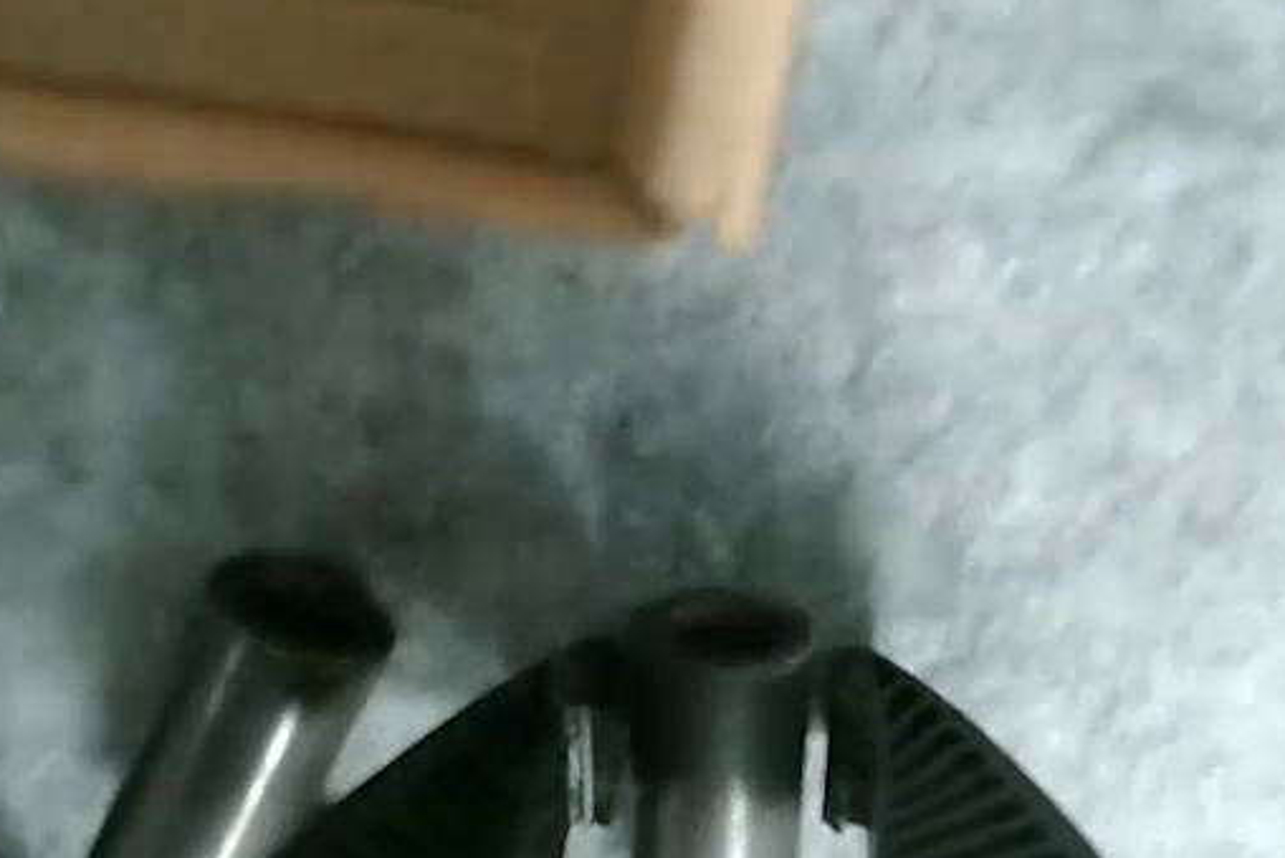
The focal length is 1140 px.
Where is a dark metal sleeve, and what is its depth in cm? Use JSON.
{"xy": [292, 636], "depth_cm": 10.1}
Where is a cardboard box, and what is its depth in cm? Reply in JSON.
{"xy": [537, 41], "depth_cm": 9.7}
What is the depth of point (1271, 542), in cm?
11.8
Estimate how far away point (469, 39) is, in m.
0.097
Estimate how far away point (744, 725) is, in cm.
10.0
